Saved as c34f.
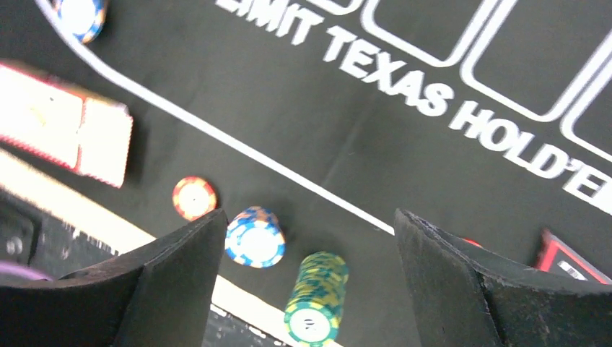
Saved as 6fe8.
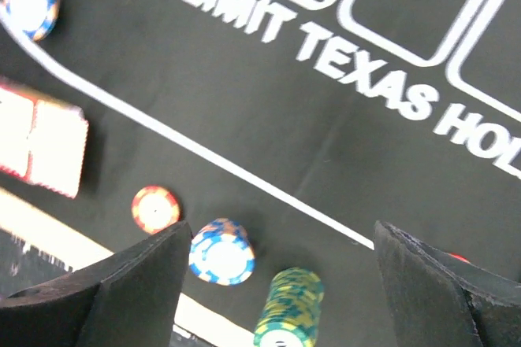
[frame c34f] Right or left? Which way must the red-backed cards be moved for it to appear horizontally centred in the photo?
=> right
